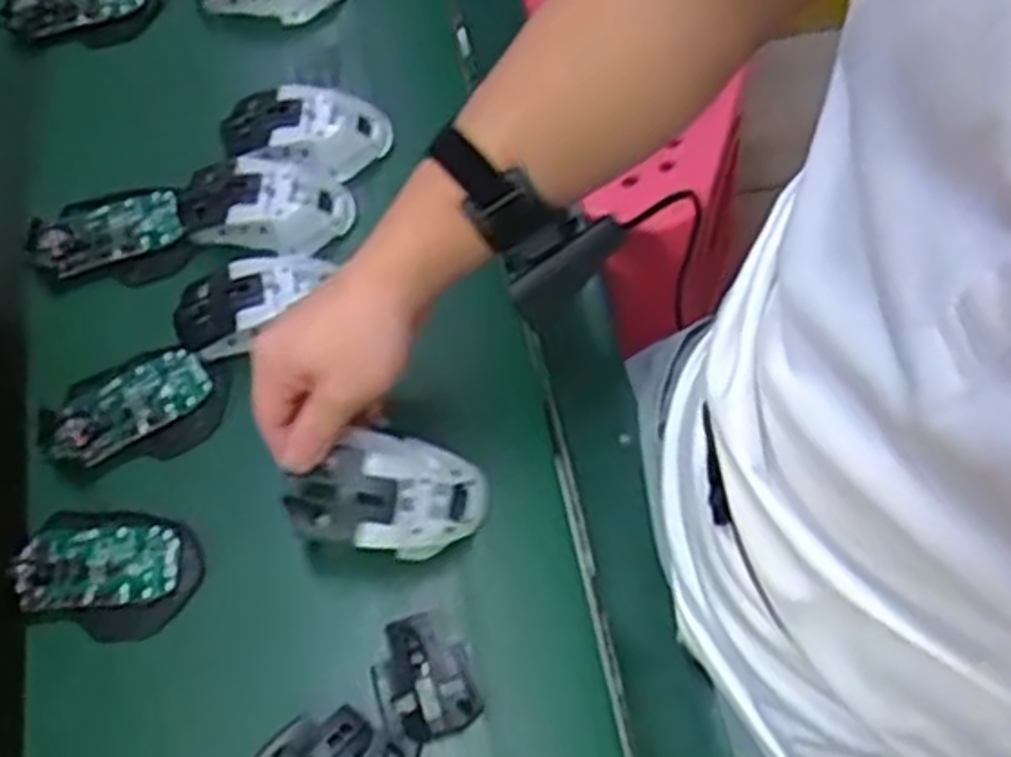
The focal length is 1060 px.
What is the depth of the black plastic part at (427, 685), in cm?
58.7
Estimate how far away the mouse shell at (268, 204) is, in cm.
71.3
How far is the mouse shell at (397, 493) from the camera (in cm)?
59.9
